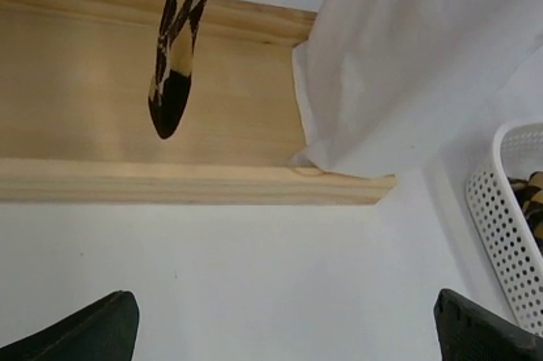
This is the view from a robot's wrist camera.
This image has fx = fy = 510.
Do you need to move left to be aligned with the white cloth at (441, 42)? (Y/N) N
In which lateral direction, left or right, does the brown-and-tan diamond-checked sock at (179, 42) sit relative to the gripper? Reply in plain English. Confirmed: left.
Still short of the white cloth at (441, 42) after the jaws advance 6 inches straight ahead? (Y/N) Y
